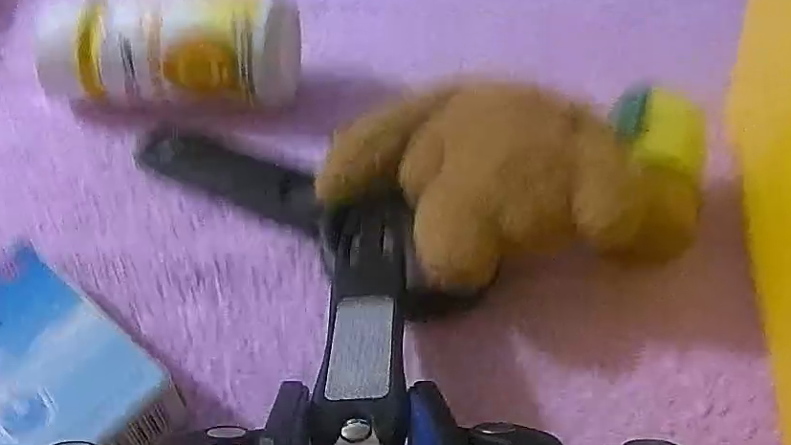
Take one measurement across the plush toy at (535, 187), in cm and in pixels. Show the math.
True size ≈ 12.1 cm
Endpoints: (317, 187), (699, 187)
Apparent size = 699 − 317 = 382 px
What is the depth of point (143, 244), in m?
0.237
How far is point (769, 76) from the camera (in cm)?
20.1
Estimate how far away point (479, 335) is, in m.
0.207
